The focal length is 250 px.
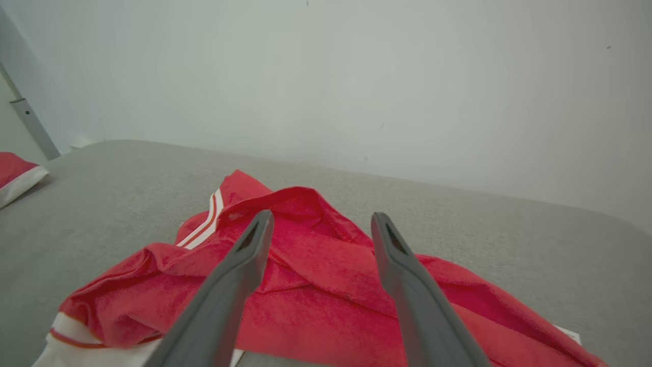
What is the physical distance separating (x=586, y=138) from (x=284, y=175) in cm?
61.4

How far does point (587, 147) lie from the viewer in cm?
49.1

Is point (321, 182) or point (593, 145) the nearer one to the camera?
point (321, 182)

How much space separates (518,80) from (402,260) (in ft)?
1.910

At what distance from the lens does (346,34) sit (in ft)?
1.682

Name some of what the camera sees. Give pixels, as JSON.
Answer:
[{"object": "garment", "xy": [316, 285]}]

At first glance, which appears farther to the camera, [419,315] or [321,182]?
[321,182]

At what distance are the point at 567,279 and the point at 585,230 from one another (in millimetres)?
124

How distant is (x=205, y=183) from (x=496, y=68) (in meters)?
0.569

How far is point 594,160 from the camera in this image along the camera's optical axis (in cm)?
50.0

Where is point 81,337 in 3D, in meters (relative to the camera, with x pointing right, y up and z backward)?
(-0.174, -0.096, -0.167)

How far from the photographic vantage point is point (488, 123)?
1.727 feet

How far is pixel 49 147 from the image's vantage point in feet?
2.929

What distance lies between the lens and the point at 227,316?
2.56 inches

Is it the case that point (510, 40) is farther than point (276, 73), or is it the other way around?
point (276, 73)

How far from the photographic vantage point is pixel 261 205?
212 millimetres

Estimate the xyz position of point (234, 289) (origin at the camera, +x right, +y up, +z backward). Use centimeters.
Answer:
(-2.6, -2.5, -7.1)

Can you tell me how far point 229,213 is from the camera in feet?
0.691
